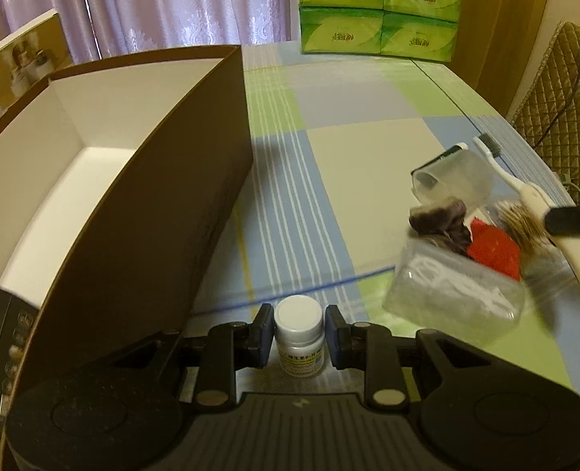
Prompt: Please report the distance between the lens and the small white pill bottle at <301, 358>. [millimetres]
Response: I'd say 140 millimetres.

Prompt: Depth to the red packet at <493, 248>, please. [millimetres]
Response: Estimated at 183 millimetres.

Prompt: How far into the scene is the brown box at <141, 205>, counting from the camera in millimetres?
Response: Looks like 128 millimetres.

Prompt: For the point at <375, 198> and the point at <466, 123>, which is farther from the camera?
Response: The point at <466, 123>, it's more distant.

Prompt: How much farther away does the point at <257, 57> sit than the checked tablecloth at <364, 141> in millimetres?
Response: The point at <257, 57> is 132 millimetres farther back.

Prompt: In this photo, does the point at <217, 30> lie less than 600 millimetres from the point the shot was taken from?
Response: no

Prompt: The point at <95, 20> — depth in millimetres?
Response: I'd say 804 millimetres.

